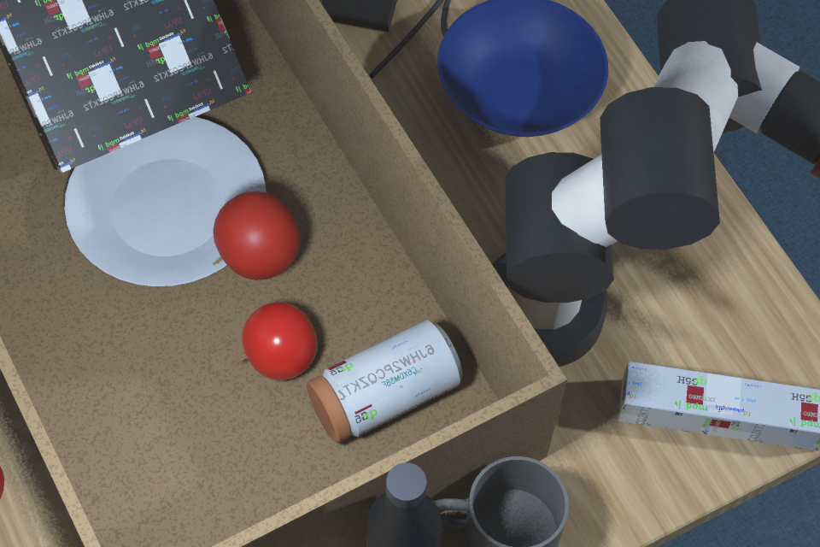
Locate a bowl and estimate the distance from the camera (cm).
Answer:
(523,66), 162.9 cm

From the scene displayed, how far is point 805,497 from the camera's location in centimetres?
222.7

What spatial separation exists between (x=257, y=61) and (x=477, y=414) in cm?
53.8

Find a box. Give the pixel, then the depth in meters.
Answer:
(721, 406), 1.411 meters

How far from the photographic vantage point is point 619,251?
1.53 m

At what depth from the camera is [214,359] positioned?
1.46 meters

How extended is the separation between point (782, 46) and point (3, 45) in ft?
5.00

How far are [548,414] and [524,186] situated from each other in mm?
195

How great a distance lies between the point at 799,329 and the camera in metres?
1.50

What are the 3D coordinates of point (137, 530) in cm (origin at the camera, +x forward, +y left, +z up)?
(138.4, 24.0, -22.6)

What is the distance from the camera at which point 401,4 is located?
1669 mm

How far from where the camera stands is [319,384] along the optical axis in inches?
54.65

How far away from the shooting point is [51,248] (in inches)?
59.71

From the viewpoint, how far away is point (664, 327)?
1.49 metres

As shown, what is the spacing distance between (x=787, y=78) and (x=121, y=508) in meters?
0.69

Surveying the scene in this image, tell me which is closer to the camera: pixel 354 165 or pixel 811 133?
pixel 811 133

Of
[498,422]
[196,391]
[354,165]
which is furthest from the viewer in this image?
[354,165]

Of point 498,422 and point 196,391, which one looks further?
point 196,391

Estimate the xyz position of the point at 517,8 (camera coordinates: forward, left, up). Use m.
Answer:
(1.624, -0.111, 0.274)
